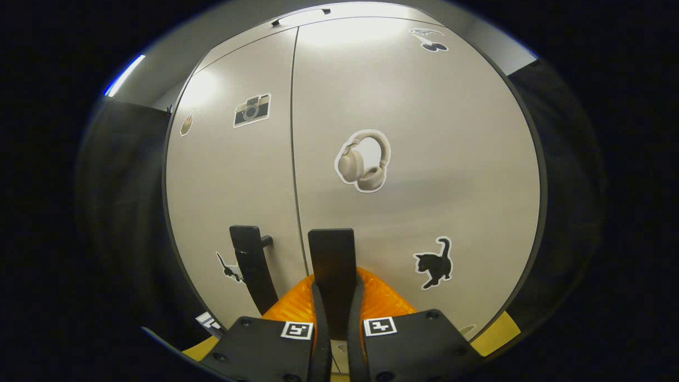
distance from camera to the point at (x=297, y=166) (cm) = 15
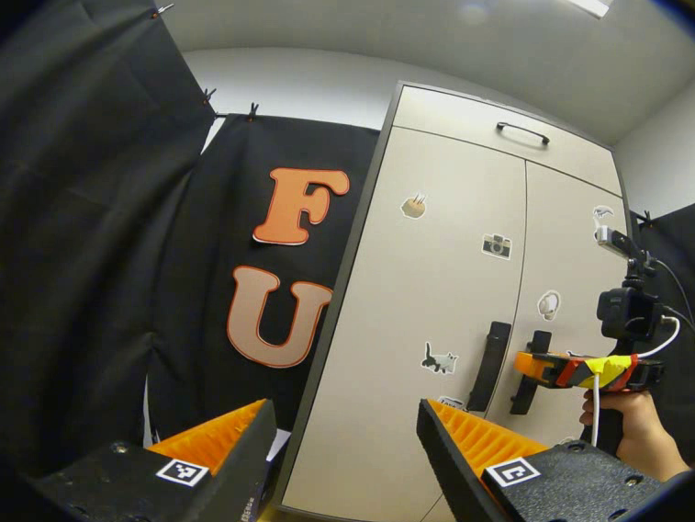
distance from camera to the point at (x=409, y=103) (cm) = 52
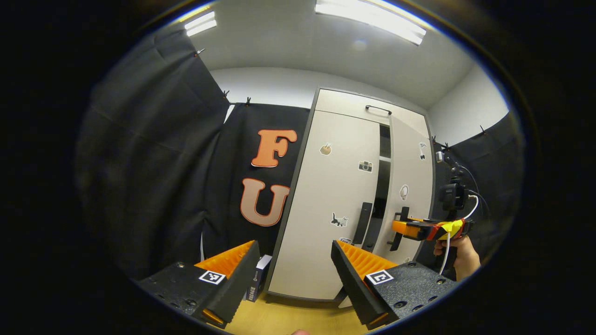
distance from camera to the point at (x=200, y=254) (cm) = 75
